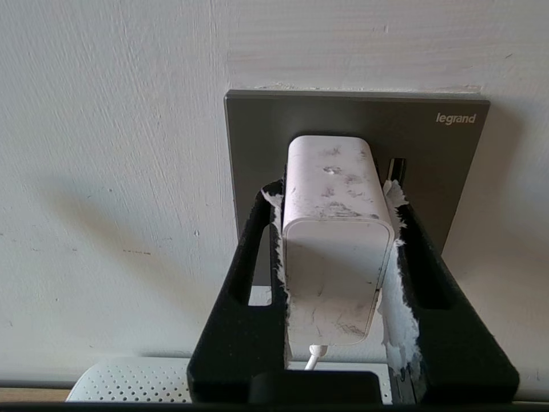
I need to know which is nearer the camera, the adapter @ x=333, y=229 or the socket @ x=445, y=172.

The adapter.

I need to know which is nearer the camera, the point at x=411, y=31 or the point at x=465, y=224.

The point at x=411, y=31.

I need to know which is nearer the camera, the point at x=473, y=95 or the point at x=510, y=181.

The point at x=473, y=95.

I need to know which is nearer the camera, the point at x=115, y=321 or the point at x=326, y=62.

The point at x=326, y=62.

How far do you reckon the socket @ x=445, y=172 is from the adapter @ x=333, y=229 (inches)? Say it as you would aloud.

Three inches.

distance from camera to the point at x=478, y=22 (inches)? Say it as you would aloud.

Five inches.

